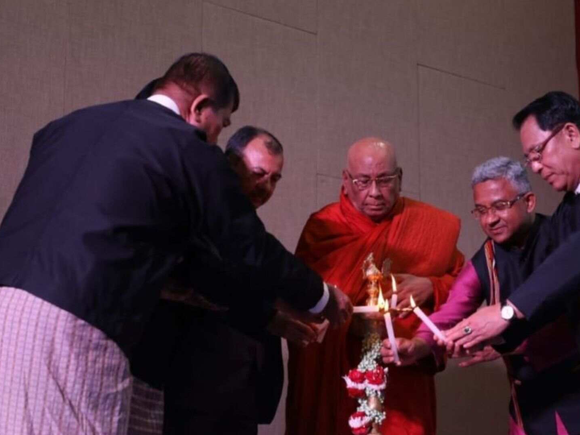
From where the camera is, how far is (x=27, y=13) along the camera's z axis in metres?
3.53

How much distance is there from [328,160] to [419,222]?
3.48ft

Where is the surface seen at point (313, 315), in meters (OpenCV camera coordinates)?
(0.06, 0.27, 2.52)

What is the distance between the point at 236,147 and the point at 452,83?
2.09 m

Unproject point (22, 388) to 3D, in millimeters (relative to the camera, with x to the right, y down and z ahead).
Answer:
(-541, 347, 1901)

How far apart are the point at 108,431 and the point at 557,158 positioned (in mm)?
1406

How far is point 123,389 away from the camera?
2021 mm

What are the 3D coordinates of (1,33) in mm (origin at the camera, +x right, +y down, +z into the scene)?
(-1060, -677, 3454)

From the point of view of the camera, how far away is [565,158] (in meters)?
2.54

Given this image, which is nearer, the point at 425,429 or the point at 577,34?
the point at 425,429

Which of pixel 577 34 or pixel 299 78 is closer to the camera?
pixel 299 78

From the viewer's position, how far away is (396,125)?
14.9 feet

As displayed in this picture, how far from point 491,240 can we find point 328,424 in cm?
82

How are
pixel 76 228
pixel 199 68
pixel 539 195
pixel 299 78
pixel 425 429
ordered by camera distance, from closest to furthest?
pixel 76 228
pixel 199 68
pixel 425 429
pixel 299 78
pixel 539 195

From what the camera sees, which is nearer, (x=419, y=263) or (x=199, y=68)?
(x=199, y=68)

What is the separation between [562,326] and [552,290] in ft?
1.93

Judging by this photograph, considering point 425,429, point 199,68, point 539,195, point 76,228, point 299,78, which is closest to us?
point 76,228

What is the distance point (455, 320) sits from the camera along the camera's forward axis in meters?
3.02

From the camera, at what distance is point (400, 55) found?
4.65m

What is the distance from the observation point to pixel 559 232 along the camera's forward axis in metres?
2.61

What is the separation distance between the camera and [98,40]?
3691 millimetres

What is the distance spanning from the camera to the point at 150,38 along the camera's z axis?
383 centimetres

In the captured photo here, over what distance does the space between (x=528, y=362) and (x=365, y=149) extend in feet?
3.06
